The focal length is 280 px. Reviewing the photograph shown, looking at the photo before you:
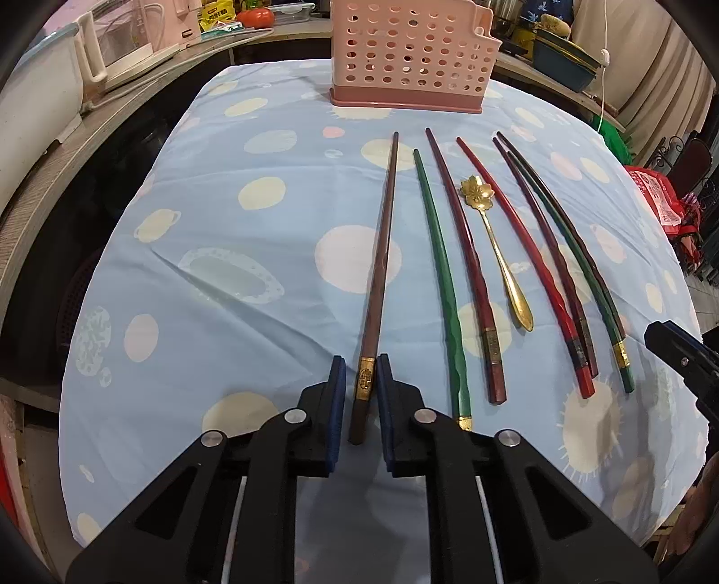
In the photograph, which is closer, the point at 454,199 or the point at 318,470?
the point at 318,470

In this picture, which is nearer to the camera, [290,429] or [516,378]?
[290,429]

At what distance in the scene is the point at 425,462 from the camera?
0.06 metres

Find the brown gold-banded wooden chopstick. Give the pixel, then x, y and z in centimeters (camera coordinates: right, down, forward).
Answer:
(380, 269), at (1.1, -1.2, 15.3)

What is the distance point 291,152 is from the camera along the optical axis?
0.20 m

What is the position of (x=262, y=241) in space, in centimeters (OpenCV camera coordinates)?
(-5.9, -3.1, 15.9)

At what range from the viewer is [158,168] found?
200mm

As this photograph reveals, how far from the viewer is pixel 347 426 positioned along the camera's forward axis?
11.5 cm

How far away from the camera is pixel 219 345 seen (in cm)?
12.8

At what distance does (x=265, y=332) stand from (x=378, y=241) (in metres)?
0.08

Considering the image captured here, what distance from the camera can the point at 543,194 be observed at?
195 millimetres

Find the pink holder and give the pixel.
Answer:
[411,51]

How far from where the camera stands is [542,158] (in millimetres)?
231

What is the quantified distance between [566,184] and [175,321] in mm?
355

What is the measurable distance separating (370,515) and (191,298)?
14.7 centimetres

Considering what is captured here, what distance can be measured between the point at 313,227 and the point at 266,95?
246 mm

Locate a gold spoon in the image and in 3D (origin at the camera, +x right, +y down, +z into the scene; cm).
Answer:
[496, 245], at (9.1, -3.1, 16.6)

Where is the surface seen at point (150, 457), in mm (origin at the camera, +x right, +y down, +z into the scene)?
(-111, 88, 94)

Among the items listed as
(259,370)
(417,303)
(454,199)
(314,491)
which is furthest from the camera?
(454,199)

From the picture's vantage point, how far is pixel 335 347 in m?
0.13
